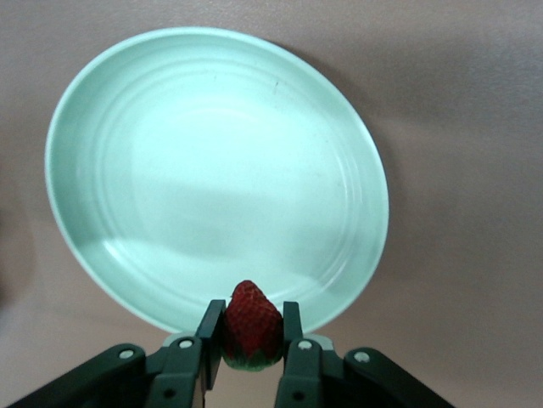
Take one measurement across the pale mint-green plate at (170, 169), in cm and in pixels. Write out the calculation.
True size ≈ 19.1 cm
Opposite edges: (46, 179), (385, 179)
Size in the image = 385 − 46 = 339 px
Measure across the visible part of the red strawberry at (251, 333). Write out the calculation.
True size ≈ 3.8 cm
Opposite edges: (251, 281), (251, 371)
Size in the image = 371 − 281 = 90 px
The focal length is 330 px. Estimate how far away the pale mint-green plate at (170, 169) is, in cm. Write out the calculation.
Depth = focal length × true size / size in the image = 330 × 19.1 / 339 = 18.6 cm
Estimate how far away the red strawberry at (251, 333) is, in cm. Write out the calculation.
Depth = focal length × true size / size in the image = 330 × 3.8 / 90 = 13.9 cm
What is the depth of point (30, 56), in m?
0.187
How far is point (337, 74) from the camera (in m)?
0.170
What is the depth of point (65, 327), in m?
0.290
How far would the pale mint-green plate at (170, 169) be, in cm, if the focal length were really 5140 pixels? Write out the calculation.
Depth = focal length × true size / size in the image = 5140 × 19.1 / 339 = 289.6 cm
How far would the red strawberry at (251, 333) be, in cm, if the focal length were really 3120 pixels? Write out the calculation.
Depth = focal length × true size / size in the image = 3120 × 3.8 / 90 = 131.7 cm
